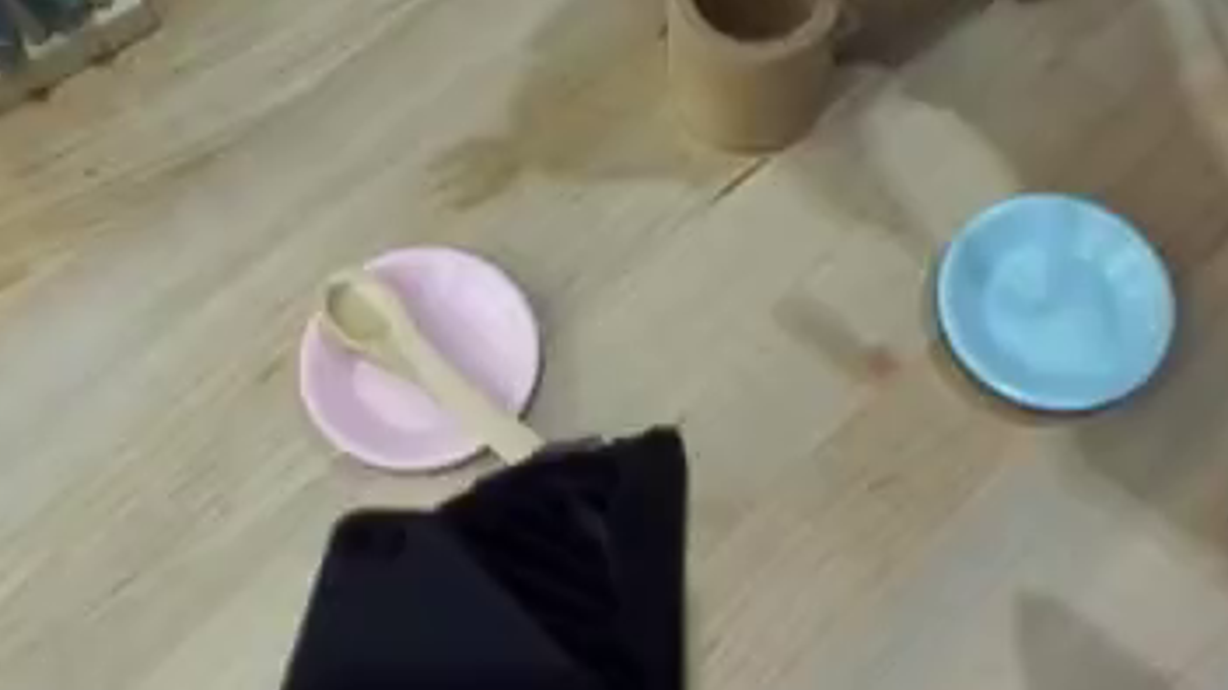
The physical width of the light blue plate at <1054, 295> comes out to 8 cm.
The actual distance between the light blue plate at <1054, 295> and the prongless wooden utensil at <362, 309> is close to 23 cm.
